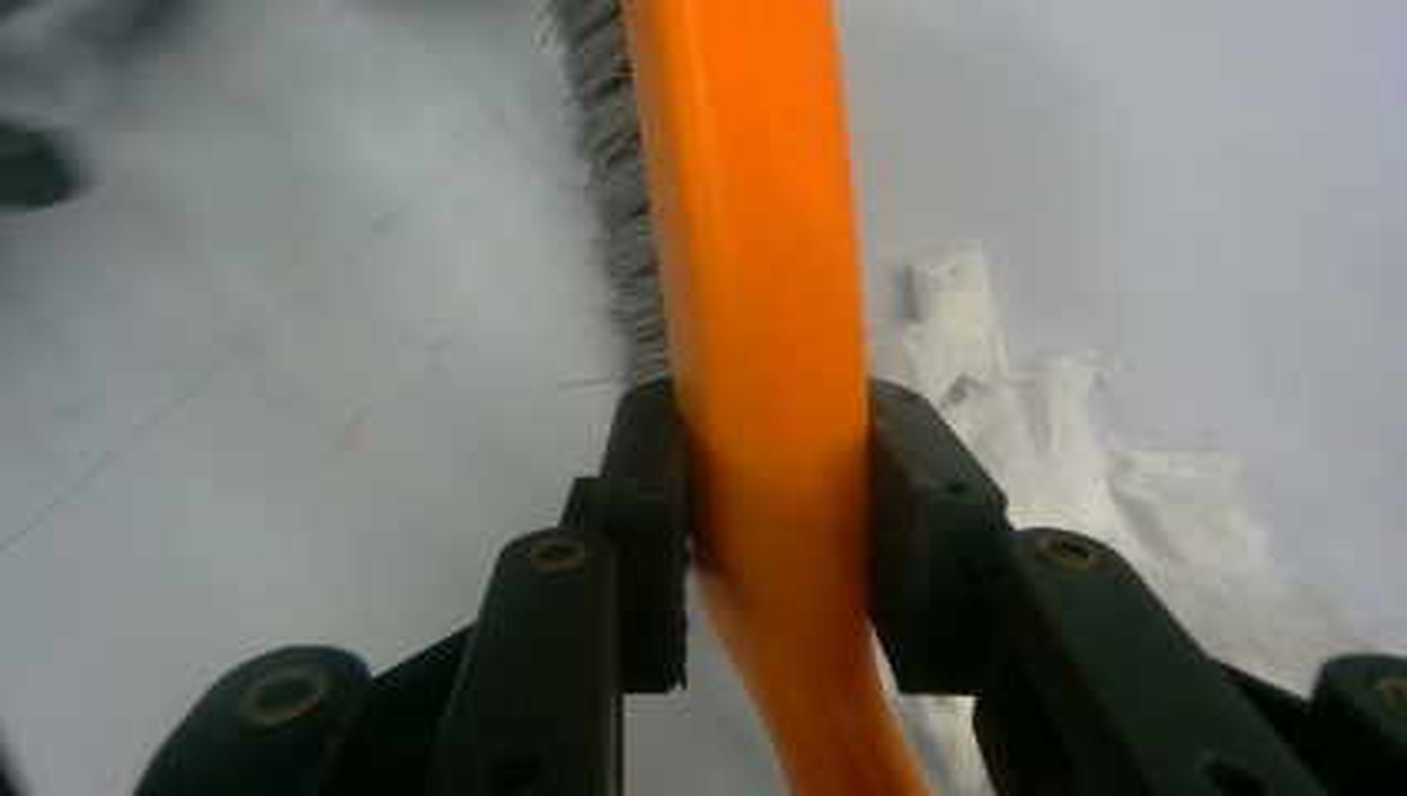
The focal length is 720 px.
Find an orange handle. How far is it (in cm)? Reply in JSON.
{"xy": [735, 64], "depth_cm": 7.9}
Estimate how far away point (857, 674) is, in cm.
9.1
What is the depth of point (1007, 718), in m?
0.07
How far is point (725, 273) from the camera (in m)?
0.08
